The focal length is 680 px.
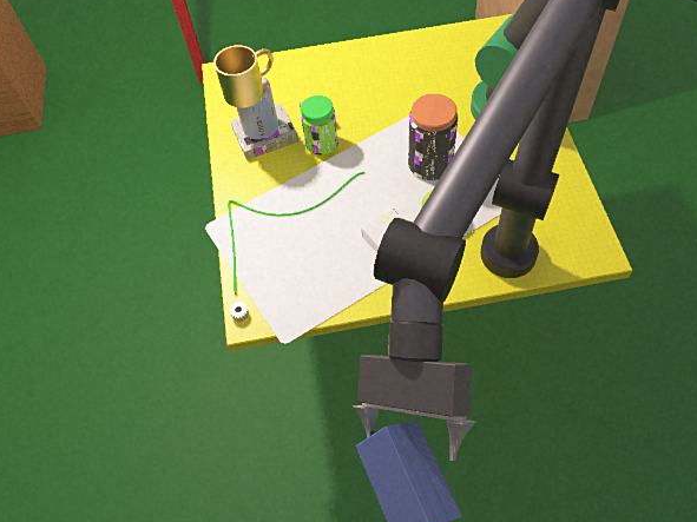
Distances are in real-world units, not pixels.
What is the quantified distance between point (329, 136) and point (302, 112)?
7.2 cm

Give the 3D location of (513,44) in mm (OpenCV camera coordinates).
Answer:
(295, -388, 1213)

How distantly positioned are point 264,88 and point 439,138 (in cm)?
34.5

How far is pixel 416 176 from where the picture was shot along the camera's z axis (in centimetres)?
131.7

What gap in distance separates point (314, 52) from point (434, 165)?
452mm

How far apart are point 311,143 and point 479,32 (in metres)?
0.501

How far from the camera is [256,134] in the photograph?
135.1cm

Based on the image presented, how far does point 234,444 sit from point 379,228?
2.888 feet

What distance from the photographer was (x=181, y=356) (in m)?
1.960

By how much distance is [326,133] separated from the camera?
51.79 inches

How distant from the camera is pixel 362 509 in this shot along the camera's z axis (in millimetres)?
1708

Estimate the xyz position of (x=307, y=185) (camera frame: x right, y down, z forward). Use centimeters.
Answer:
(-8.0, -14.8, 133.0)

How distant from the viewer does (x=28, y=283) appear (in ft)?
6.964

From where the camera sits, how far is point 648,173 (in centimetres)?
219.8

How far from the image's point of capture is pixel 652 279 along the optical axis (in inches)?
78.56

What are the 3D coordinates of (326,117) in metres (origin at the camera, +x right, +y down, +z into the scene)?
(-0.042, -0.271, 1.284)

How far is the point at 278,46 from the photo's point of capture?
8.584ft
